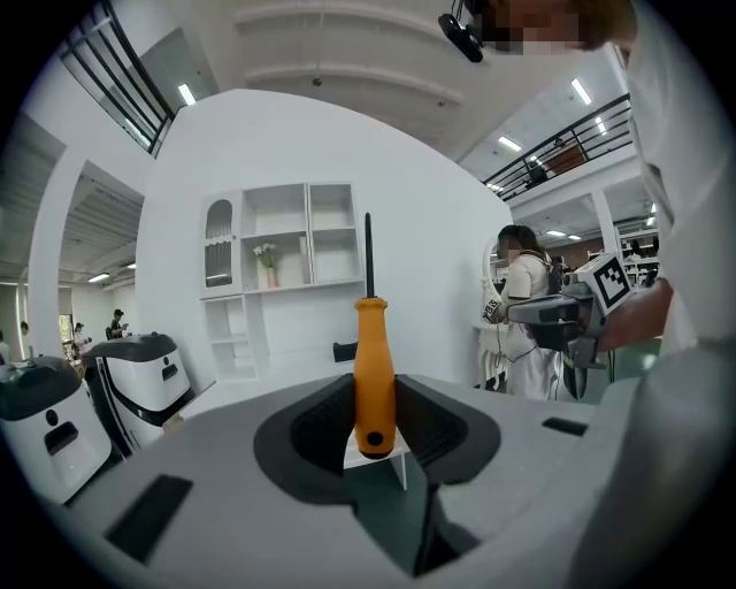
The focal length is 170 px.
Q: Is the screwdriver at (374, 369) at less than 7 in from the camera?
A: Yes.
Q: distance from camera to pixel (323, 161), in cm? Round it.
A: Roughly 117 cm.
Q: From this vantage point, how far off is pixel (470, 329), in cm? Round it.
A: Roughly 153 cm.
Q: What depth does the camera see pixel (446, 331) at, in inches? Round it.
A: Roughly 56 in.
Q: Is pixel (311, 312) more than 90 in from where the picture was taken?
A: No.
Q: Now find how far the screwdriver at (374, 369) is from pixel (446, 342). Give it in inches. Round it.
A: Roughly 60 in.
